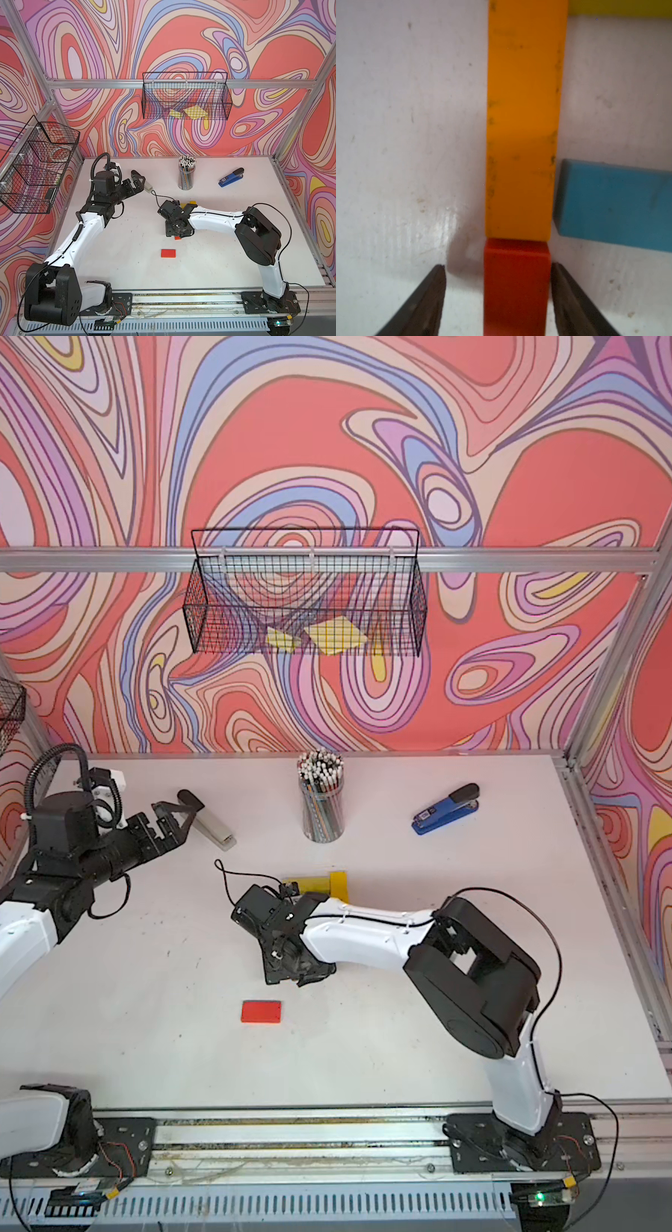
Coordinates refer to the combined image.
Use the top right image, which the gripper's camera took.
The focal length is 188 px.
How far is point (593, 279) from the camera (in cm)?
9.8
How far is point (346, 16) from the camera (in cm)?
8.5
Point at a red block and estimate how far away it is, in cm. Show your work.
Position in the image: (515, 287)
Edge pixels: (484, 287), (549, 287)
Span in pixels = 549 - 484 = 65 px
True span ≈ 2.9 cm
Distance from the camera = focal length * true span / span in pixels = 188 * 2.9 / 65 = 8.4 cm
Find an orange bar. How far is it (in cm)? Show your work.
Position in the image: (521, 117)
Edge pixels: (487, 117), (558, 120)
Span in pixels = sqrt((558 - 487)^2 + (120 - 117)^2) = 71 px
True span ≈ 2.8 cm
Distance from the camera = focal length * true span / span in pixels = 188 * 2.8 / 71 = 7.4 cm
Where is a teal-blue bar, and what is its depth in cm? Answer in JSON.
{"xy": [662, 209], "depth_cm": 7.5}
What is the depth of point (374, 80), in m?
0.088
